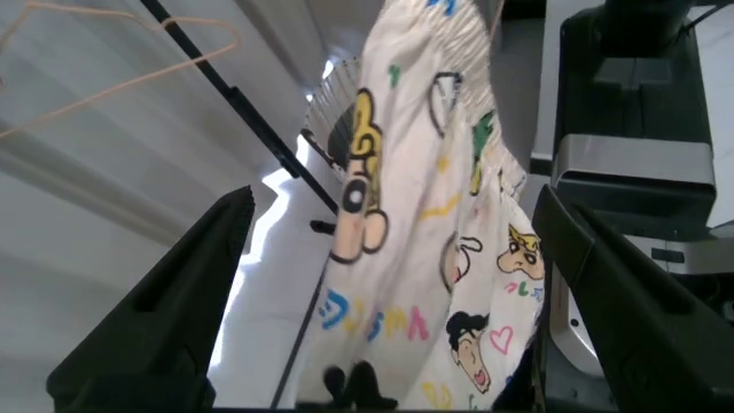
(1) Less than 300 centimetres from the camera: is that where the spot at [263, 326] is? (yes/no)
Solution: yes
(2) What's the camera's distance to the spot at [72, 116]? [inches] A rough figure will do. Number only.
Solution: 35
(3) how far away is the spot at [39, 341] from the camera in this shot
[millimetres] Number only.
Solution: 900
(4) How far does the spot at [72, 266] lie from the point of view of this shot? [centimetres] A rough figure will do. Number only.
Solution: 94
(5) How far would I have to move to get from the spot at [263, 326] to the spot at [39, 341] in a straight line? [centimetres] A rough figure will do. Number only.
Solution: 59
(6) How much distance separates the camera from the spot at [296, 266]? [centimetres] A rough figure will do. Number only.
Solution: 135
